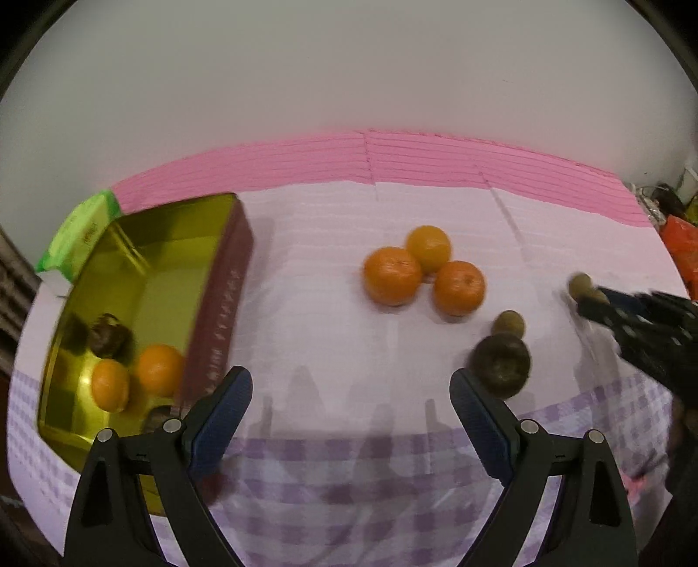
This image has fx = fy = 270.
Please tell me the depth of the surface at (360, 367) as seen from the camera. 187 mm
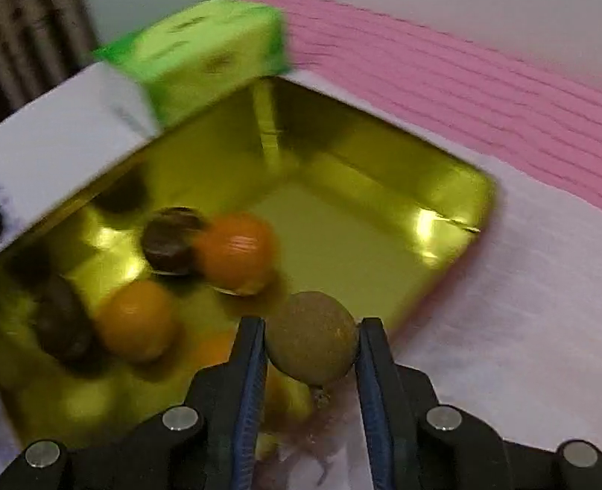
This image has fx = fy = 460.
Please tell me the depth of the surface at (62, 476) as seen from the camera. 65 mm
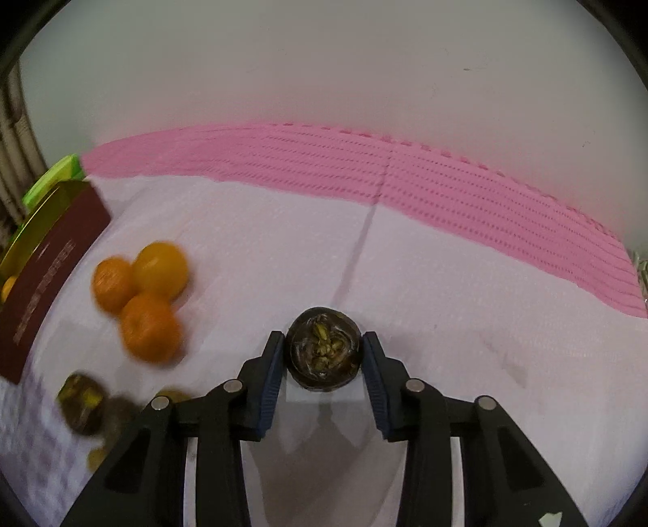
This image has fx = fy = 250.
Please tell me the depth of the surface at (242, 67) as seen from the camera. 264 mm
